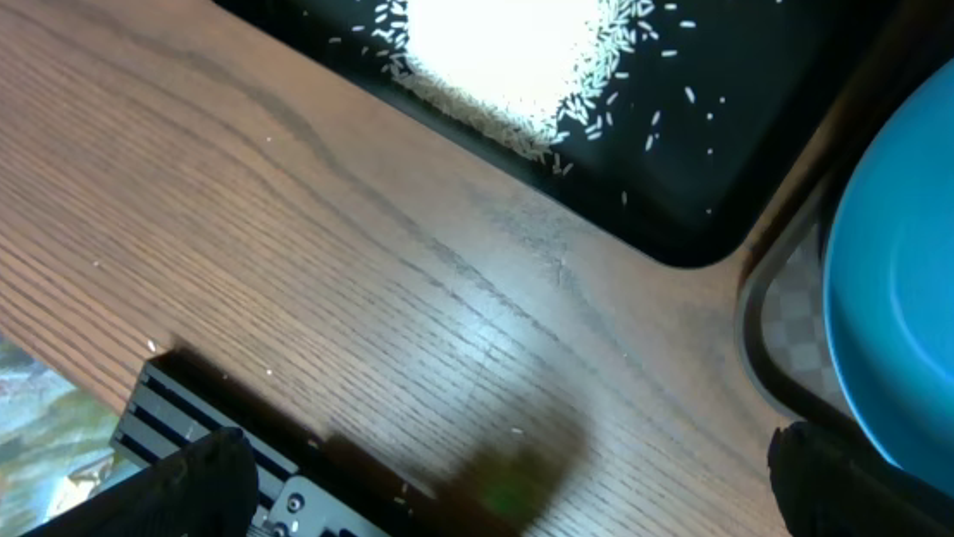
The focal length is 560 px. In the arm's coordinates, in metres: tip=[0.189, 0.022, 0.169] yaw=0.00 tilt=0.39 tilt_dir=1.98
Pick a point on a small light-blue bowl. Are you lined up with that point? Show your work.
Small light-blue bowl: at (939, 303)
Spot straight below the gripper: (568, 293)
Offset right in the image ~ 0.161 m
Offset up in the image ~ 0.003 m
Image right, in the arm's axes = (cos(yaw), sin(yaw)) = (cos(0.00), sin(0.00)) = (1.000, 0.000)
Image up, in the arm's axes = (-sin(yaw), cos(yaw)) = (0.000, 1.000)
Move = offset right * image right + offset up * image up = 0.161 * (1.000, 0.000) + 0.003 * (0.000, 1.000) = (0.161, 0.003) m
Target = tip + move = (0.189, 0.022) + (0.161, 0.003) = (0.350, 0.025) m
Distance to move = sqrt(0.161**2 + 0.003**2) = 0.161 m
Lined up (within 0.02 m)? 0.161 >= 0.02, so no
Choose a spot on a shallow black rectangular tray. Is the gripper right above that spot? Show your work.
Shallow black rectangular tray: at (770, 52)
Spot straight below the gripper: (568, 293)
Offset right in the image ~ 0.086 m
Offset up in the image ~ 0.111 m
Image right, in the arm's axes = (cos(yaw), sin(yaw)) = (cos(0.00), sin(0.00)) = (1.000, 0.000)
Image up, in the arm's axes = (-sin(yaw), cos(yaw)) = (0.000, 1.000)
Move = offset right * image right + offset up * image up = 0.086 * (1.000, 0.000) + 0.111 * (0.000, 1.000) = (0.086, 0.111) m
Target = tip + move = (0.189, 0.022) + (0.086, 0.111) = (0.275, 0.133) m
Distance to move = sqrt(0.086**2 + 0.111**2) = 0.140 m
Lined up (within 0.02 m)? 0.140 >= 0.02, so no
